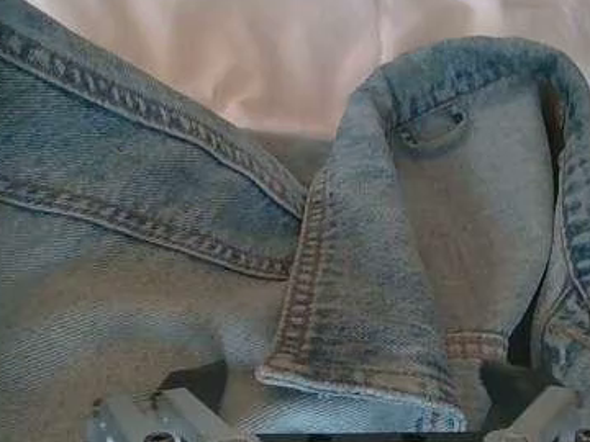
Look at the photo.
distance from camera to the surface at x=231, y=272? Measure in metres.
0.262 metres
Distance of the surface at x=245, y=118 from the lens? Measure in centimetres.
34.7 centimetres
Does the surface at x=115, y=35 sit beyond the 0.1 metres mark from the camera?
yes
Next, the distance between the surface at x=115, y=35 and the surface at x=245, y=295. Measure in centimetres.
17.1 centimetres
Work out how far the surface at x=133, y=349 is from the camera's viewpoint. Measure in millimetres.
221 millimetres
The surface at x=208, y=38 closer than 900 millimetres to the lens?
yes
